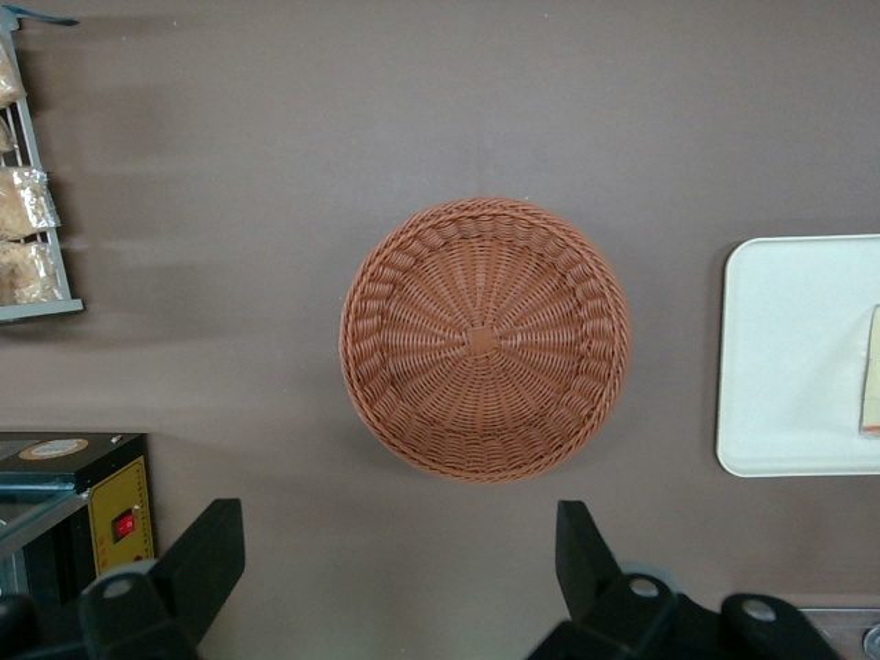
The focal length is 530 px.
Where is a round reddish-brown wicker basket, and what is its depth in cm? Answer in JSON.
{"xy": [484, 336], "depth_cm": 58.3}
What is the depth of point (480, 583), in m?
0.638
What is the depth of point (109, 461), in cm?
55.2
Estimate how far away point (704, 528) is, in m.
0.617
